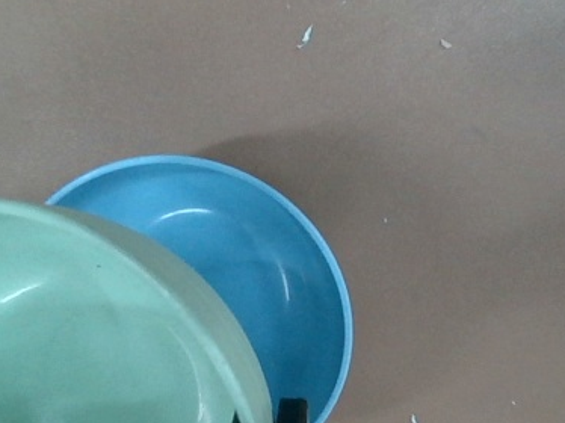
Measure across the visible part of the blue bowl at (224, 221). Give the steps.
True size ≈ 11.3 cm
Edge pixels: (124, 160), (347, 366)
Apparent size = sqrt((347 - 124)^2 + (366 - 160)^2) = 304 px
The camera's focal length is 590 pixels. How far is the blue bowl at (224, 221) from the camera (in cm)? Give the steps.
Distance from the camera = focal length * true size / apparent size = 590 * 11.3 / 304 = 21.9 cm
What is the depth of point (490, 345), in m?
0.268
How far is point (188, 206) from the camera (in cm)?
23.7
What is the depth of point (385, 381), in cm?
27.3
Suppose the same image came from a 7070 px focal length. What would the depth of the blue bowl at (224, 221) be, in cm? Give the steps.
Distance from the camera = focal length * true size / apparent size = 7070 * 11.3 / 304 = 262.8 cm
